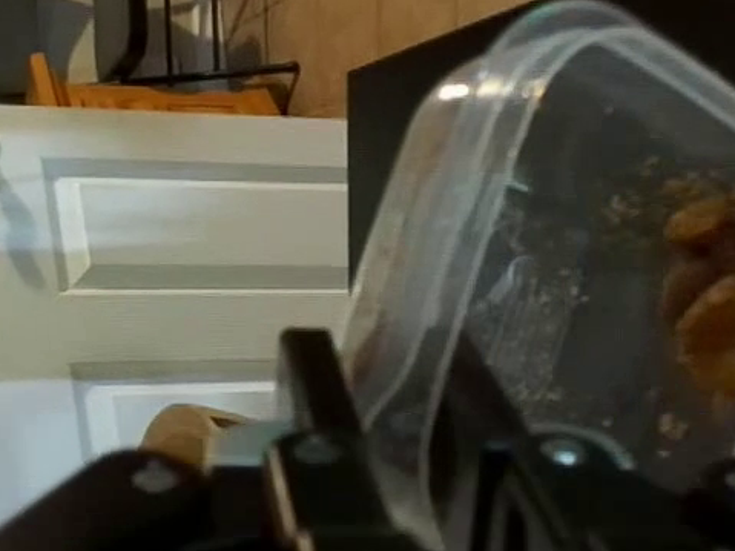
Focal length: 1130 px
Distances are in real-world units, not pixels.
What is the direct line distance between point (51,370) and point (232,530)? No need to be exact.
1.2 m
So how far away from us is point (326,514) in this picture? No need to be exact.
0.1 m
closest to cam between point (217,82) and point (221,250)?
Point (221,250)
what depth is point (103,2) at
No need to be exact.
2.9 m
Verify: point (51,370) has smaller depth from the camera than point (232,530).
No
please estimate depth for point (160,240)
No need to be exact.
1.4 m
